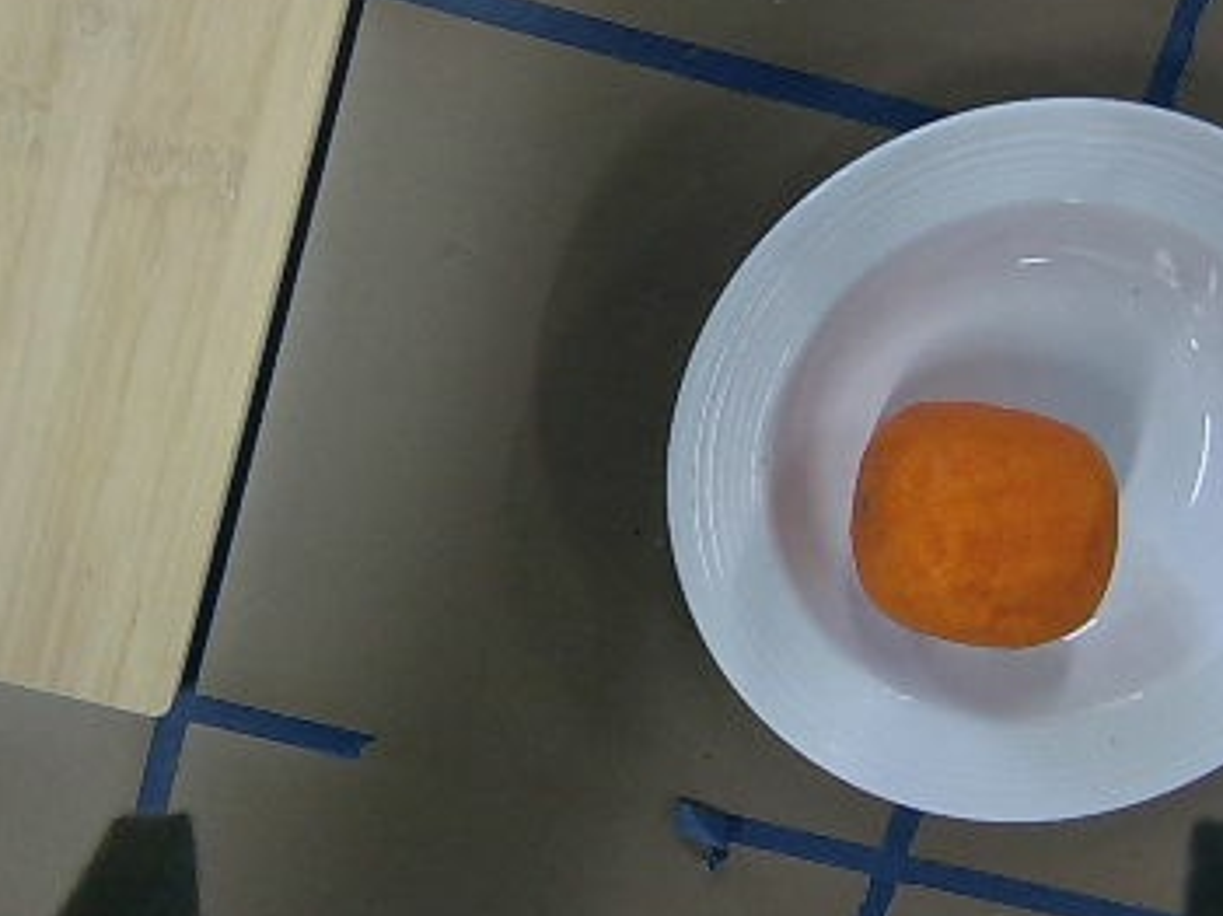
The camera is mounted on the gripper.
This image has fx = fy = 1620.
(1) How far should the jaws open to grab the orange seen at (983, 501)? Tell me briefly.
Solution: Something like 2.9 in.
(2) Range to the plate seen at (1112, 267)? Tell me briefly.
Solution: Approximately 18.9 in.
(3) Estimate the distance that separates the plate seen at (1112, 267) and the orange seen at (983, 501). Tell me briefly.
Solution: About 3.4 in.
